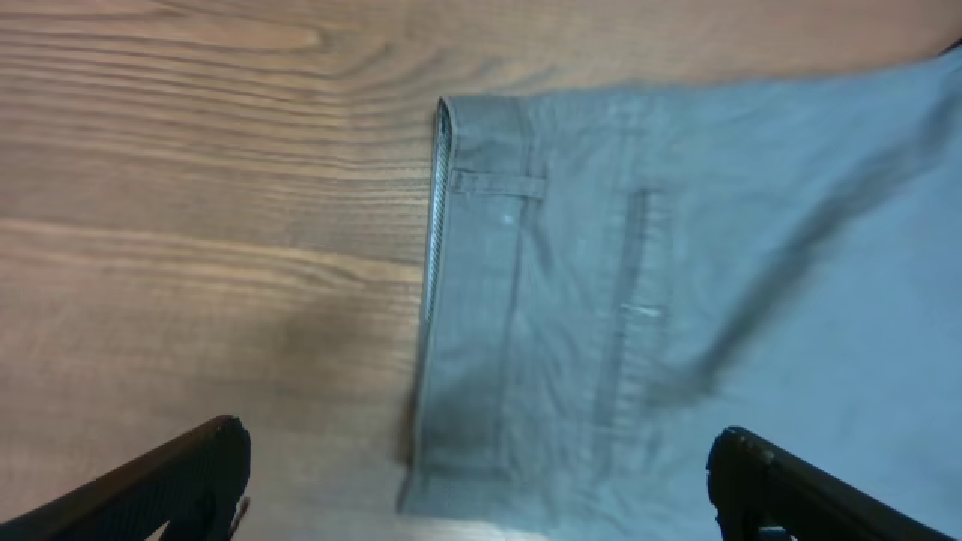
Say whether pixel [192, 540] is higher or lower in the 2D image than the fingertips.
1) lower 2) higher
1
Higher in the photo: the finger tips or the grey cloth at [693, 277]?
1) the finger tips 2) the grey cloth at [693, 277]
2
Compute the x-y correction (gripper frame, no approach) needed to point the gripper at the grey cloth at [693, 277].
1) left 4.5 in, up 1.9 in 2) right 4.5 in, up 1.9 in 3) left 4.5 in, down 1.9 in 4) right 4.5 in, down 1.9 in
4
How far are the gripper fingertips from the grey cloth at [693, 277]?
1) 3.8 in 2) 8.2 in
2
